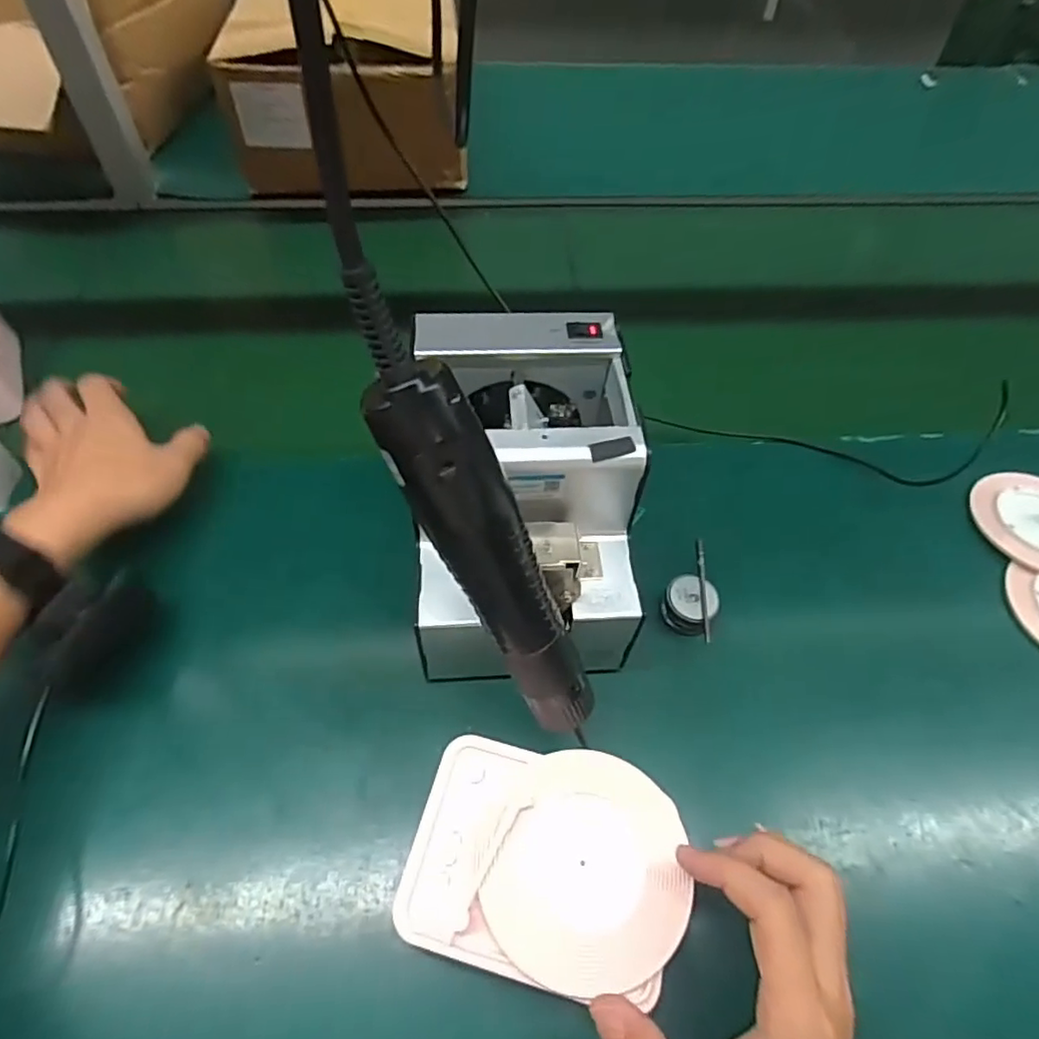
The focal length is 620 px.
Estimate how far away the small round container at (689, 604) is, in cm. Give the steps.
Edge pixels: (690, 573), (690, 635)
Physical size ≈ 4.3 cm
Size in pixels = 635 - 573 = 62 px
Depth = focal length × physical size / size in pixels = 620 × 4.3 / 62 = 43.0 cm
